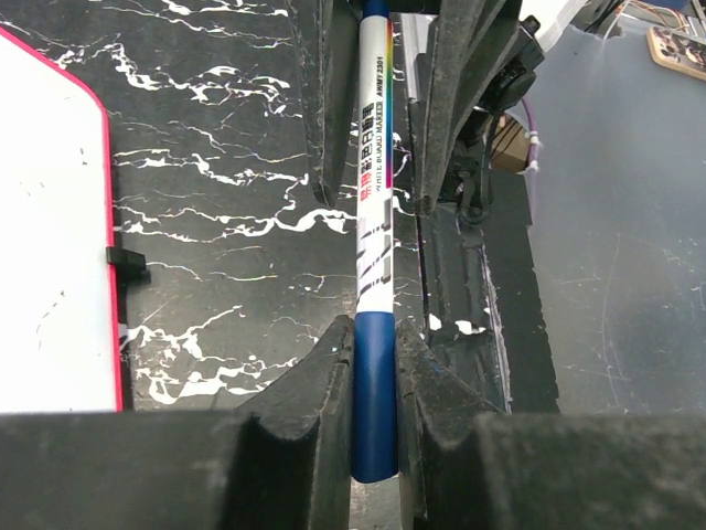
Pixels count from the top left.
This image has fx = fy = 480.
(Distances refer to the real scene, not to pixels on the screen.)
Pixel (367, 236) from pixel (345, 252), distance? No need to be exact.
12 inches
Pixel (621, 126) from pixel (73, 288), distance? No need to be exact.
25 inches
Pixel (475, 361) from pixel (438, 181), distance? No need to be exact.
12 inches
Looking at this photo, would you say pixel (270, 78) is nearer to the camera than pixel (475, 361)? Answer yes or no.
No
